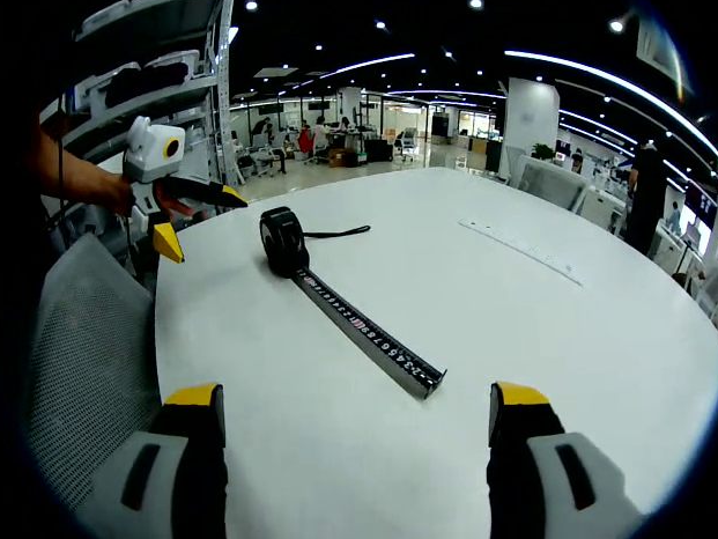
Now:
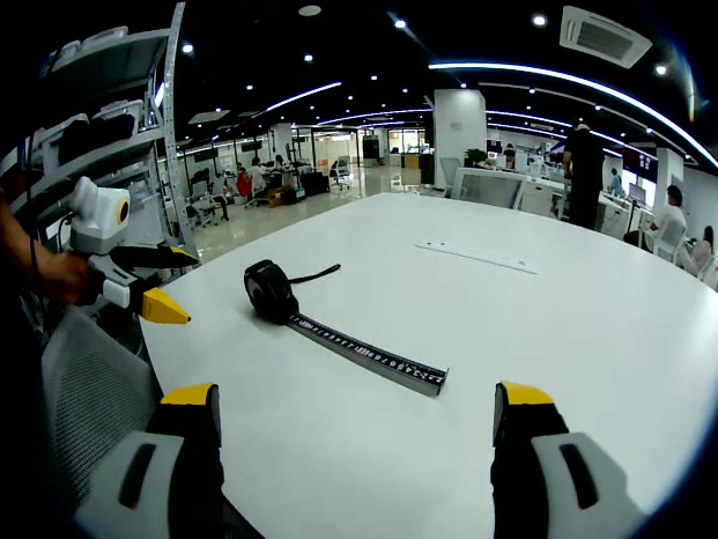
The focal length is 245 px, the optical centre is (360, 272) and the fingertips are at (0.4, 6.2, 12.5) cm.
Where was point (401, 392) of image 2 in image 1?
[384, 384]
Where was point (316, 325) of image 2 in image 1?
[320, 284]
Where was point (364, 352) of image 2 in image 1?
[359, 325]
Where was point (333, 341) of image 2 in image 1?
[331, 305]
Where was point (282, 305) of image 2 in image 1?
[291, 257]
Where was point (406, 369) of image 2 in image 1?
[398, 357]
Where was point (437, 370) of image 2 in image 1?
[433, 369]
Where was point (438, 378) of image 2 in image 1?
[431, 379]
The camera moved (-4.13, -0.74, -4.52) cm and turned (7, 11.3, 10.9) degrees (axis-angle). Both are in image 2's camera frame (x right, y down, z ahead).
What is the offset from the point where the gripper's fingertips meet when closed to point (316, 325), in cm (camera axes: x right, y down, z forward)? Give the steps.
In image 1: (320, 284)
Lens distortion: small
Without the rotation = (320, 284) rotated by (-7, -11.3, -10.9) degrees = (273, 328)
Shift in x = 273 − 316 = -43 px
Pixels from centre = 273 − 360 = -87 px
Depth = (focal length × move right − pixels from centre × move ahead) ÷ shift = (245 × (-4.13) − (-87) × (-4.52)) ÷ (-43) = (-1011.85 − 393.24) ÷ (-43) = -1405.09 ÷ (-43) = 32.7 cm
Right of the camera ≈ -6.0 cm
Down from the camera ≈ 7.2 cm
From the fingertips = (right, down, depth) − fingertips = (-6.0, 7.2, 32.7) − (0.4, 6.2, 12.5) = (-6.4, 1.0, 20.2) cm
Between the fingers? no
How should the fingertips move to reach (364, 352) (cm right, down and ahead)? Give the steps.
In image 1: (359, 325)
Lens distortion: small
Without the rotation = (359, 325) rotated by (-7, -11.3, -10.9) degrees = (323, 362)
Shift in x = 323 − 364 = -41 px
Pixels from centre = 323 − 360 = -37 px
Depth = (focal length × move right − pixels from centre × move ahead) ÷ shift = (245 × (-4.13) − (-37) × (-4.52)) ÷ (-41) = (-1011.85 − 167.24) ÷ (-41) = -1179.09 ÷ (-41) = 28.8 cm
Right of the camera ≈ 0.6 cm
Down from the camera ≈ 9.7 cm
From the fingertips = (right, down, depth) − fingertips = (0.6, 9.7, 28.8) − (0.4, 6.2, 12.5) = (0.2, 3.5, 16.3) cm
Between the fingers? no
